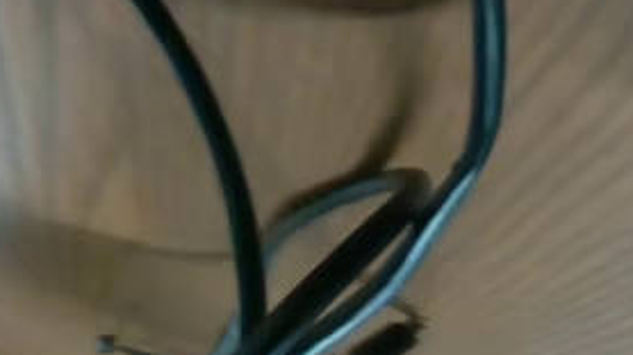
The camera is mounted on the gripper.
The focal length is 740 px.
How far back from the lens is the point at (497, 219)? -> Looks like 15.2 cm.
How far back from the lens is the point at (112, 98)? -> Looks like 19.5 cm.
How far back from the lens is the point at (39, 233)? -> Looks like 35.0 cm.
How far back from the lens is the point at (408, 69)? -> Looks like 12.6 cm.
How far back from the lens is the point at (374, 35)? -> Looks like 12.4 cm.
